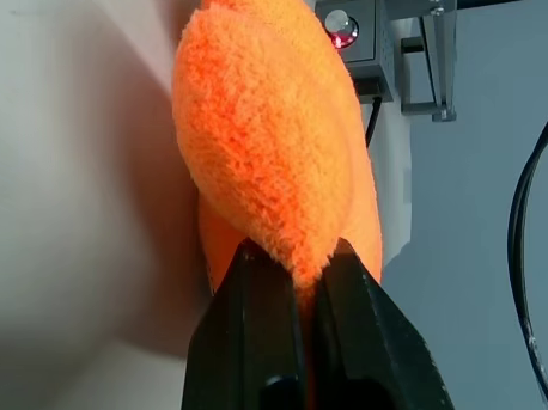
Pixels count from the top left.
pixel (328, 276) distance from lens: 0.073 meters.
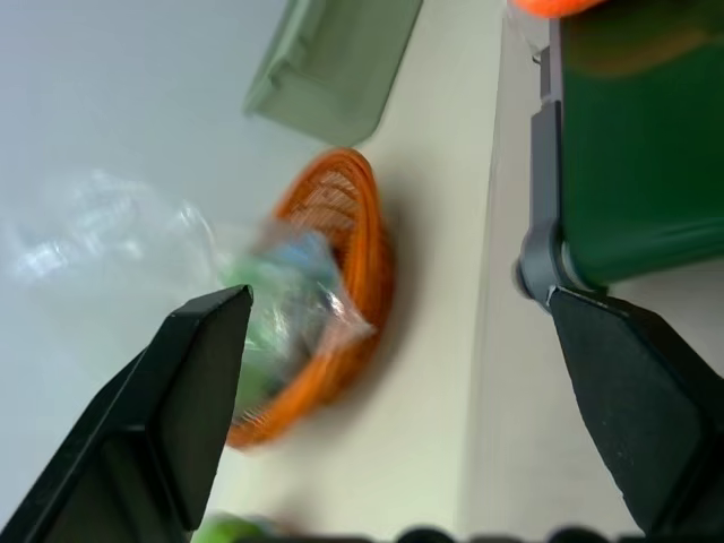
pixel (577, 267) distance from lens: 0.159 meters.
